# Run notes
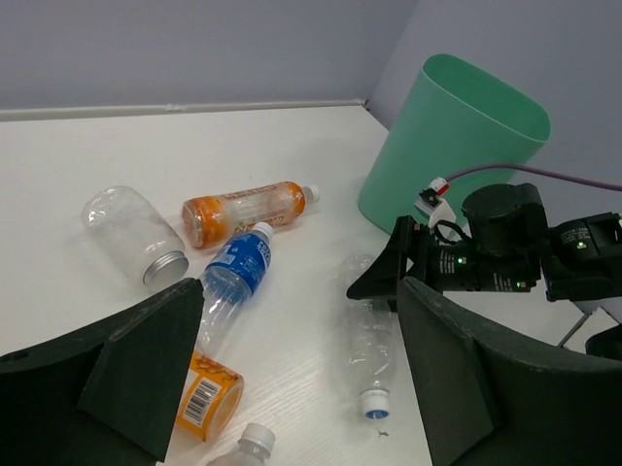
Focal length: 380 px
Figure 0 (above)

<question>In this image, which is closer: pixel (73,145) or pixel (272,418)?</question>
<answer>pixel (272,418)</answer>
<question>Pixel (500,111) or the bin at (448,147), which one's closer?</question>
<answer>the bin at (448,147)</answer>
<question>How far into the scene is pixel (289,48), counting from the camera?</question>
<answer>about 30.8 in</answer>
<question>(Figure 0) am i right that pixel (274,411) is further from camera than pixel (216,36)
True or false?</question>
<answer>false</answer>
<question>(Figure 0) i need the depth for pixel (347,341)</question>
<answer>about 19.7 in</answer>
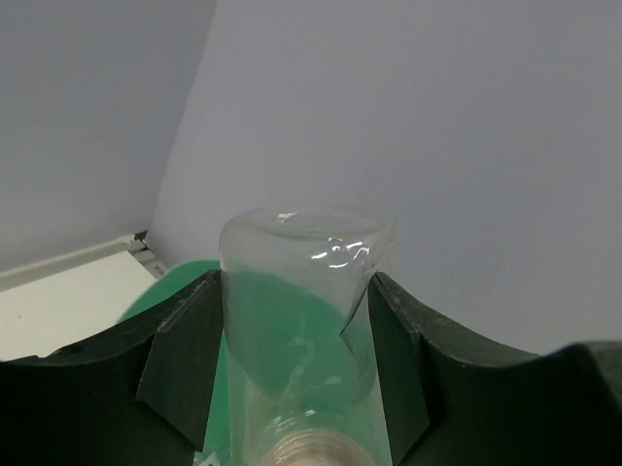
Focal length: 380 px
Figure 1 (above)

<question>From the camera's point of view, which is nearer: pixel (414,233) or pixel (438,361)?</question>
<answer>pixel (438,361)</answer>
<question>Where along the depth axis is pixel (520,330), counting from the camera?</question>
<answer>about 16.2 in</answer>
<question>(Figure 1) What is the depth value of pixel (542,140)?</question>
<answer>about 13.9 in</answer>
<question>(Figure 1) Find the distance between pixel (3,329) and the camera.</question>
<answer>about 17.6 in</answer>
